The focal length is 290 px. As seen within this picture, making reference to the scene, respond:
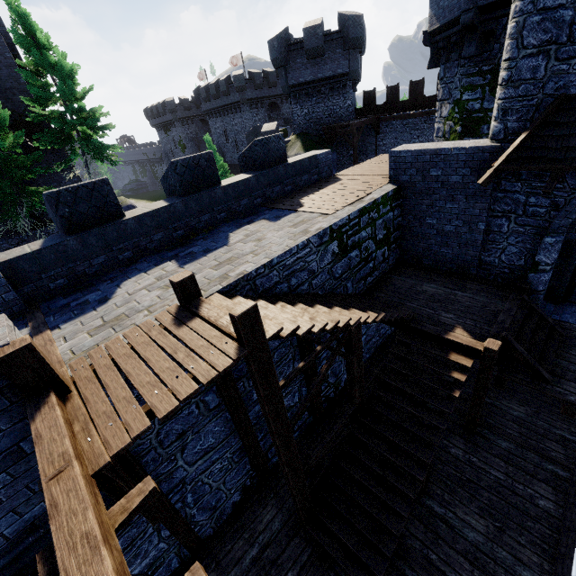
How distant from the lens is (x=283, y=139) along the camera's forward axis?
10.2 metres

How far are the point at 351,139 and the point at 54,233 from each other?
25.1 m

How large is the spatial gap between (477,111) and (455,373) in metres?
10.4

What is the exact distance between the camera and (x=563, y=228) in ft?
23.5

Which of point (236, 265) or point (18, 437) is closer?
point (18, 437)

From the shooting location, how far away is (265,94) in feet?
129

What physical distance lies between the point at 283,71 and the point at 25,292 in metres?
24.1

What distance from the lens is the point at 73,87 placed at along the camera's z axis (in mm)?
18578

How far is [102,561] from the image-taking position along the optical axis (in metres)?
1.83

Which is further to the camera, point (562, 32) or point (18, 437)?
point (562, 32)

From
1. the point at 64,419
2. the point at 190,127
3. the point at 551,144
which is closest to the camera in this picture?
the point at 64,419

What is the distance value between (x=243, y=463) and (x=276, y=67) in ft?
87.5

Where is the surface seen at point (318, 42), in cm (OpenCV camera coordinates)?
(217, -1763, 2070)

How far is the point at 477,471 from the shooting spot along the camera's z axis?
741cm

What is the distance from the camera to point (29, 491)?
143 inches

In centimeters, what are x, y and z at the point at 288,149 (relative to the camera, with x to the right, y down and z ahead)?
(4, -1187, 2475)

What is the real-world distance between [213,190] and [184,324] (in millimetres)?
5442

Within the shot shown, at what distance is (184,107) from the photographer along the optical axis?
167 feet

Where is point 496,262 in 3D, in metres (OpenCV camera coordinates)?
(6.29, -0.77, 8.70)

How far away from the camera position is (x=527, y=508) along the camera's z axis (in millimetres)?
6609

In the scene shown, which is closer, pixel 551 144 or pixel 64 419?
pixel 64 419

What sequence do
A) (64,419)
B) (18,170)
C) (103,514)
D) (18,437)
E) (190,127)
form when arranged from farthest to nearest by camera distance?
1. (190,127)
2. (18,170)
3. (18,437)
4. (64,419)
5. (103,514)

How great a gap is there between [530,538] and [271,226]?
9276 mm
